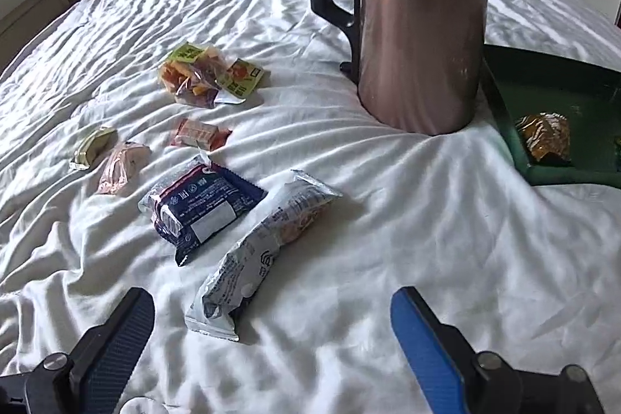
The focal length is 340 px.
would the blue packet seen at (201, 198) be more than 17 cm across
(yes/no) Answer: No
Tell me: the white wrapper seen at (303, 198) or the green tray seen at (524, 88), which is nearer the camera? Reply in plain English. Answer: The white wrapper seen at (303, 198) and the green tray seen at (524, 88) differ in depth, and the closer of them is the white wrapper.
